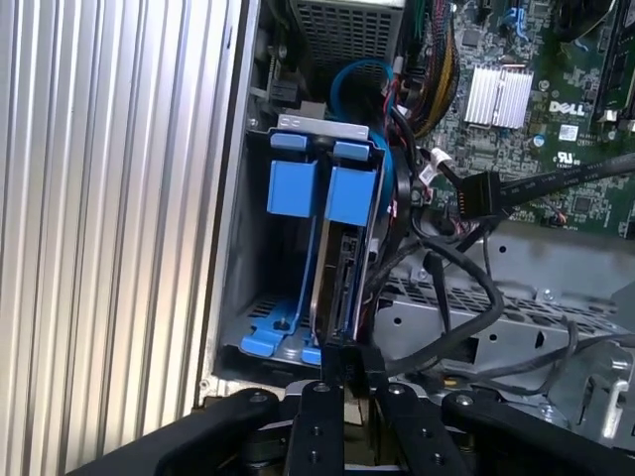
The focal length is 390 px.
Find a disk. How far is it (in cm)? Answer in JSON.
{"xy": [342, 263], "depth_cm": 19.8}
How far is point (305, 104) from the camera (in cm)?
23.7
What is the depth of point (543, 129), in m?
0.302
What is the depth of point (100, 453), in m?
0.390
